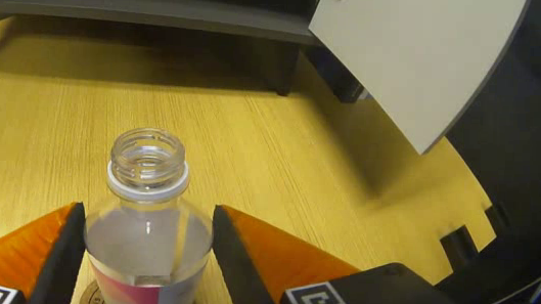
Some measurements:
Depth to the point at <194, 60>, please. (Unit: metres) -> about 0.444 m
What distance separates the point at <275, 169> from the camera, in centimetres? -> about 36.9 cm
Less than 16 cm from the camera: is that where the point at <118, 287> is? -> yes
